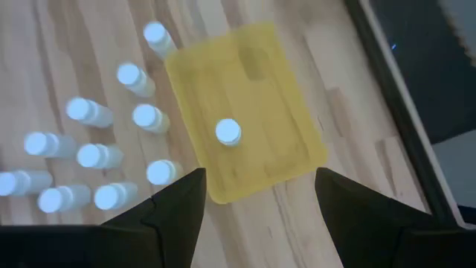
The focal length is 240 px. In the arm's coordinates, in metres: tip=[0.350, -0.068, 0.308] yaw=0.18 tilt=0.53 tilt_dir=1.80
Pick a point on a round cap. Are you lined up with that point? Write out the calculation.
Round cap: pixel (161, 168)
Spot straight below the gripper: (249, 175)
Gap right in the picture ≈ -0.134 m
Gap up in the picture ≈ 0.009 m
Picture right, in the arm's axes = (cos(yaw), sin(yaw)) = (cos(0.18), sin(0.18)) = (0.984, 0.179)
Picture up, in the arm's axes = (-sin(yaw), cos(yaw)) = (-0.179, 0.984)
Move = gap right × picture right + gap up × picture up = -0.134 × (0.984, 0.179) + 0.009 × (-0.179, 0.984) = (-0.133, -0.015) m
New position = tip + move = (0.350, -0.068) + (-0.133, -0.015) = (0.217, -0.083) m
Length of the move = √((-0.133)² + (-0.015)²) = 0.134 m
Lined up (within 0.02 m)? 0.134 ≥ 0.02, so no
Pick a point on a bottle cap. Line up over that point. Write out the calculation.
Bottle cap: pixel (129, 71)
Spot straight below the gripper: (249, 175)
Gap right in the picture ≈ -0.191 m
Gap up in the picture ≈ 0.161 m
Picture right, in the arm's axes = (cos(yaw), sin(yaw)) = (cos(0.18), sin(0.18)) = (0.984, 0.179)
Picture up, in the arm's axes = (-sin(yaw), cos(yaw)) = (-0.179, 0.984)
Move = gap right × picture right + gap up × picture up = -0.191 × (0.984, 0.179) + 0.161 × (-0.179, 0.984) = (-0.217, 0.124) m
New position = tip + move = (0.350, -0.068) + (-0.217, 0.124) = (0.133, 0.056) m
Length of the move = √((-0.217)² + 0.124²) = 0.250 m
Lined up already (within 0.02 m)? 0.250 ≥ 0.02, so no
